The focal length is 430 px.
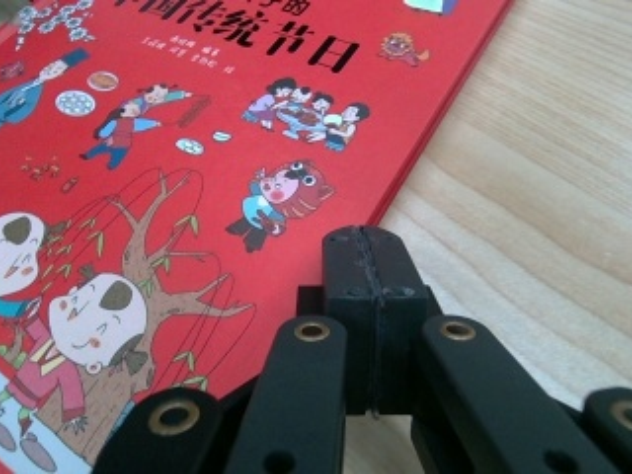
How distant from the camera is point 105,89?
0.147m

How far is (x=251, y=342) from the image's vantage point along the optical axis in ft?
0.288

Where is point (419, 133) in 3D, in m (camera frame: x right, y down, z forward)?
(0.031, -0.031, 0.128)

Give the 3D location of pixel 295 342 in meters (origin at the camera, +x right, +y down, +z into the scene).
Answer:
(-0.003, 0.016, 0.066)

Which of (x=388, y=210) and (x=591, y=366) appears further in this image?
(x=388, y=210)

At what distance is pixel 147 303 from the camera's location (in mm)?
109

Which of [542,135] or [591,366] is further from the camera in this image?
[542,135]

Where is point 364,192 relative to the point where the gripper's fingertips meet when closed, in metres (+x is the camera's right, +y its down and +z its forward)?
(0.002, -0.020, 0.003)

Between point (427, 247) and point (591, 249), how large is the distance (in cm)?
4.2

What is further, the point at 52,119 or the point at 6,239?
the point at 52,119

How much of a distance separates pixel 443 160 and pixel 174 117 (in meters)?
0.086

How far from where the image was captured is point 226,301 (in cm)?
9.4

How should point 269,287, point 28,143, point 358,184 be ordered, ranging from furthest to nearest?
point 28,143 → point 358,184 → point 269,287

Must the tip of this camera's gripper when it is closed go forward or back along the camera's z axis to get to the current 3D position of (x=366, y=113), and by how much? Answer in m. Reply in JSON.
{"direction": "forward", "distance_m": 0.020}

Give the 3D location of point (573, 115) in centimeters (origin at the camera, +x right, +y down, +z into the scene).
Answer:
(8.0, -3.8, 13.1)

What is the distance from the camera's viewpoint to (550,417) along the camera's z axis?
0.163 feet

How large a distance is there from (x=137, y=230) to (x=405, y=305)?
0.081m

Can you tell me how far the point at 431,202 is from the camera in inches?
4.83

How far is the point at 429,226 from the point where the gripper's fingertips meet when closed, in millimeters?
25

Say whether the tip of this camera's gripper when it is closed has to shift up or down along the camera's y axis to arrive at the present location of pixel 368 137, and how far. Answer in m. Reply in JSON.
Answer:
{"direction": "up", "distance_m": 0.038}

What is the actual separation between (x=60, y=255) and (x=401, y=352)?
97 mm

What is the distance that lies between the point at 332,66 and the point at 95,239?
9.1cm

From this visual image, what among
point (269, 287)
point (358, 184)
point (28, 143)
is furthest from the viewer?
point (28, 143)

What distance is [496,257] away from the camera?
11.2 cm

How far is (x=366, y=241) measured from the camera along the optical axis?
0.292 ft

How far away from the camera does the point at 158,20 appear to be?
162 millimetres

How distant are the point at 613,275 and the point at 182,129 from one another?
0.128 meters
